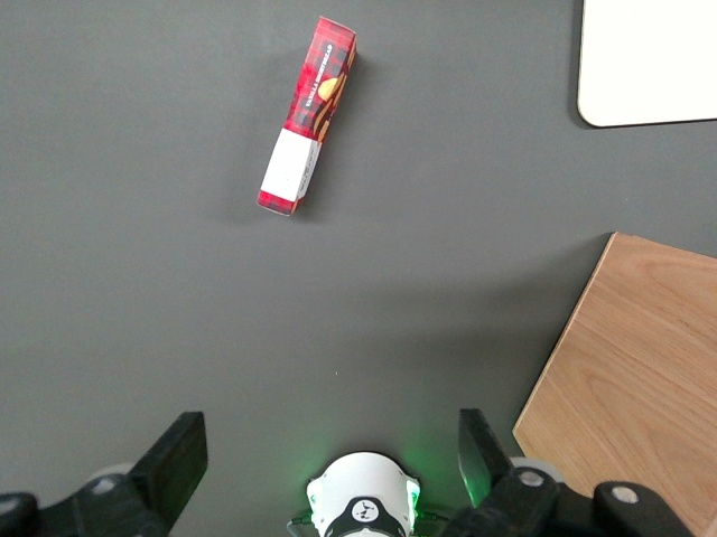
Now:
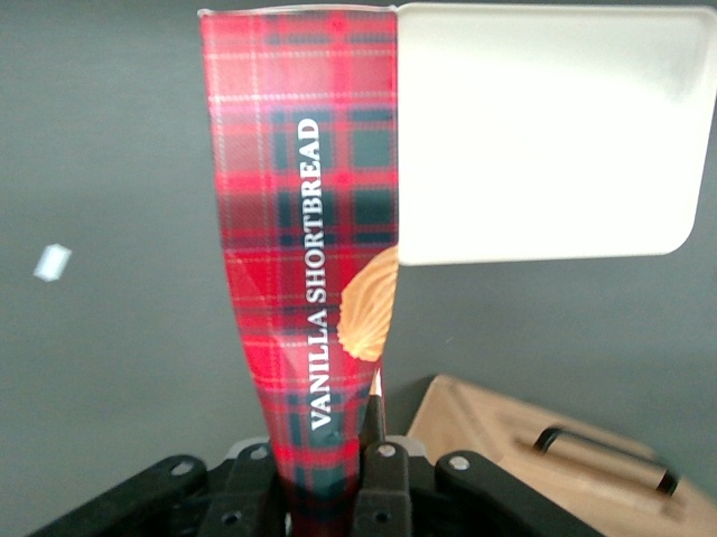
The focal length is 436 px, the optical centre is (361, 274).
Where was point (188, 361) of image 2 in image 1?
[407, 218]
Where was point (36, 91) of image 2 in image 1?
out of view
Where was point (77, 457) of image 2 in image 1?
[313, 302]
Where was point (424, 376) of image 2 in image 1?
[603, 233]
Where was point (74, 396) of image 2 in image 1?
[315, 249]
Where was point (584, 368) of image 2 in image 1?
out of view
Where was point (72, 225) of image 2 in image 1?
hidden
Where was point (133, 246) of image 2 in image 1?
[372, 117]
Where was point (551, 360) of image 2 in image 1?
out of view
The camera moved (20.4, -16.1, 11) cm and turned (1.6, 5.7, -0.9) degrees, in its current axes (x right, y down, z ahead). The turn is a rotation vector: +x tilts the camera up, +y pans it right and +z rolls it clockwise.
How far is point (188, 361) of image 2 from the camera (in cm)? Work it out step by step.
In image 1: (407, 218)
Lens distortion: small
Without the rotation = (407, 218) rotated by (-1.6, -5.7, 0.9) degrees = (364, 231)
Shift in x = 364 - 188 = 176 px
Pixels from centre = 364 - 361 = 3 px
Depth = (focal length × move right - pixels from centre × move ahead) / shift = (436 × 20.4 - 3 × 11) / 176 = (8894.4 - 33) / 176 = 8861.4 / 176 = 50.3 cm
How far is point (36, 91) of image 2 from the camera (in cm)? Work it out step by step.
In image 1: out of view, so can't triangulate
Depth ≈ 41.7 cm
